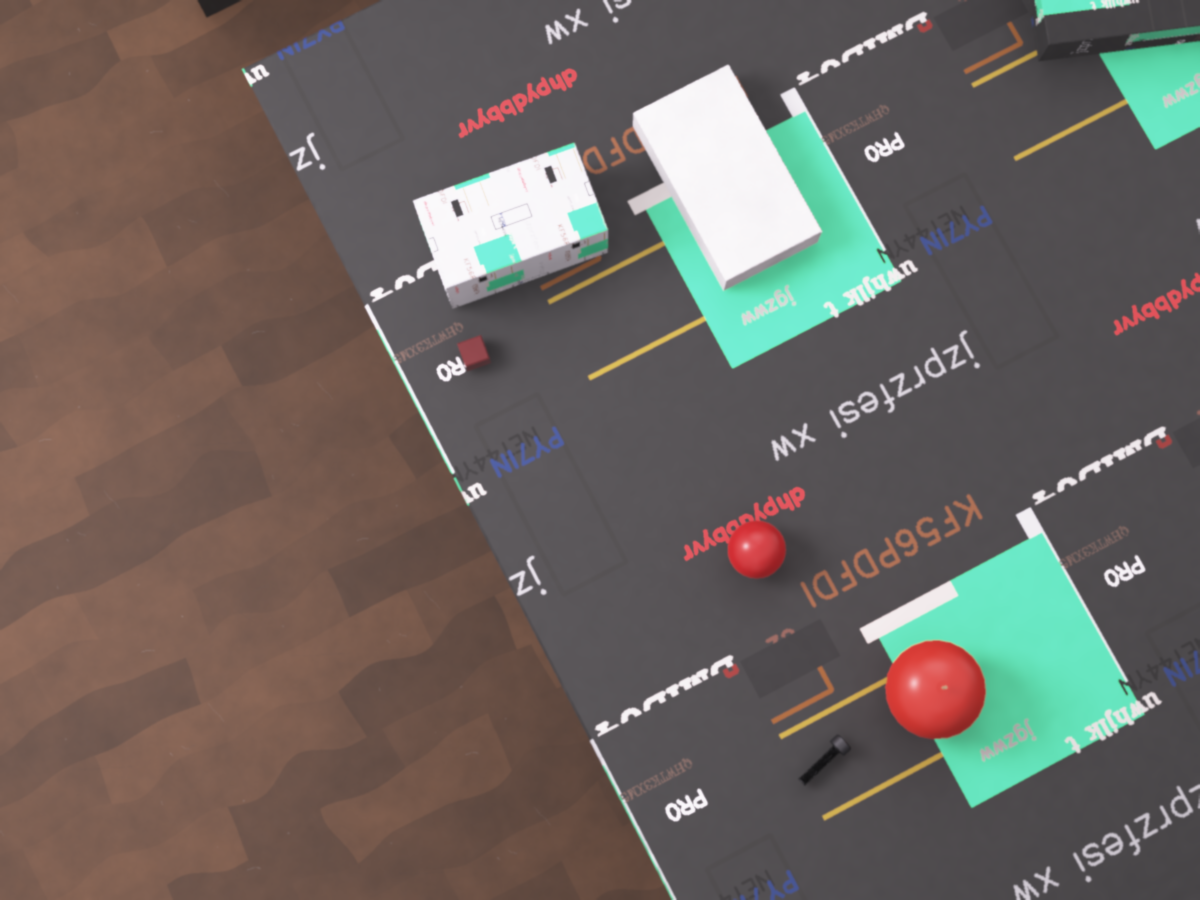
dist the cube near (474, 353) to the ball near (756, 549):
0.26 meters.
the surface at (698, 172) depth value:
1.51 meters.
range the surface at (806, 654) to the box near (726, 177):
0.36 meters.
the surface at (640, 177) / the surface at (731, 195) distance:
0.08 meters.
